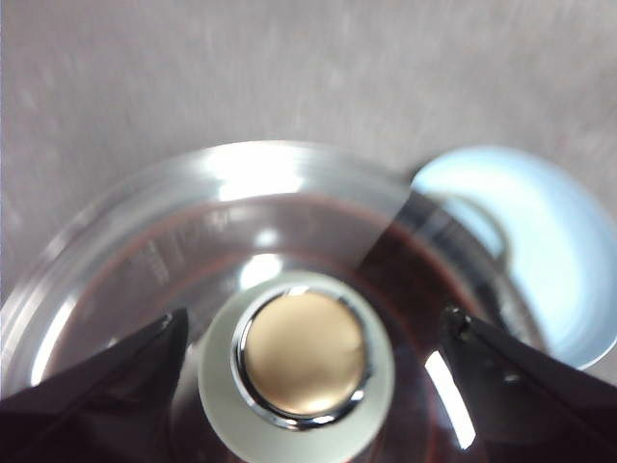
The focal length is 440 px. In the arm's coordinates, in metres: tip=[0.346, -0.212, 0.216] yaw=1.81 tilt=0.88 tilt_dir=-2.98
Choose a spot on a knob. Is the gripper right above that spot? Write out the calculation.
Knob: at (301, 370)
Spot straight below the gripper: (314, 324)
Gap right in the picture ≈ -0.004 m
Gap up in the picture ≈ -0.013 m
Picture right, in the arm's axes = (cos(yaw), sin(yaw)) = (cos(1.81), sin(1.81)) = (-0.237, 0.972)
Picture up, in the arm's axes = (-sin(yaw), cos(yaw)) = (-0.972, -0.237)
Move = gap right × picture right + gap up × picture up = -0.004 × (-0.237, 0.972) + (-0.013) × (-0.972, -0.237) = (0.014, -0.001) m
Target = tip + move = (0.346, -0.212) + (0.014, -0.001) = (0.360, -0.213) m
Distance to move = √(0.014² + (-0.001)²) = 0.014 m
Lined up (within 0.02 m)? 0.014 < 0.02, so yes
